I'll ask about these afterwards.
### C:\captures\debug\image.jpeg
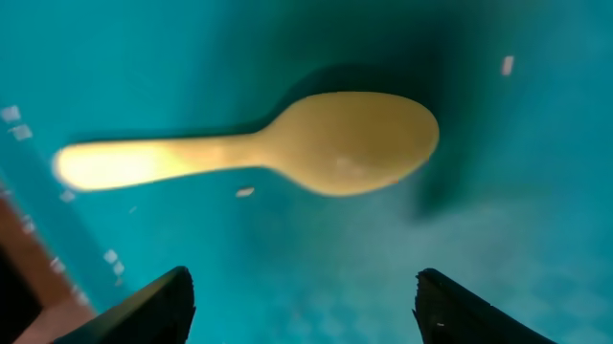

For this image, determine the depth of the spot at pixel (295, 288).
0.148m
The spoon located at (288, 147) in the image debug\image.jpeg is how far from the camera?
0.109m
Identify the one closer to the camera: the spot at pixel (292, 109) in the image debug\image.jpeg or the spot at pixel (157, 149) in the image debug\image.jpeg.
the spot at pixel (292, 109) in the image debug\image.jpeg
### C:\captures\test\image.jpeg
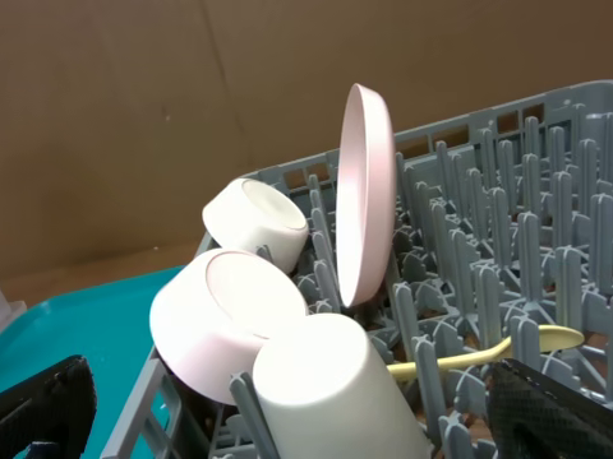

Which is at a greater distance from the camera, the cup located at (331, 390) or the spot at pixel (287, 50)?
the spot at pixel (287, 50)
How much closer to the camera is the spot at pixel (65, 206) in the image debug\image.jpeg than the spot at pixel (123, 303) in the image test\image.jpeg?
0.386m
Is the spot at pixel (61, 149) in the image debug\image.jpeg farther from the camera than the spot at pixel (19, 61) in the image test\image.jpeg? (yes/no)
no
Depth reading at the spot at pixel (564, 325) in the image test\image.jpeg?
0.298m
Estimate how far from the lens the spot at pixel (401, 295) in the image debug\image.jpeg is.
0.132m
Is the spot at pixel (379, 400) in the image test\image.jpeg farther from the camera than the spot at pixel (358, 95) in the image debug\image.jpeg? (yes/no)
yes
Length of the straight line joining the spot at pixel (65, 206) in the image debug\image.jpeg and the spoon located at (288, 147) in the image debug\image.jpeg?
0.140m
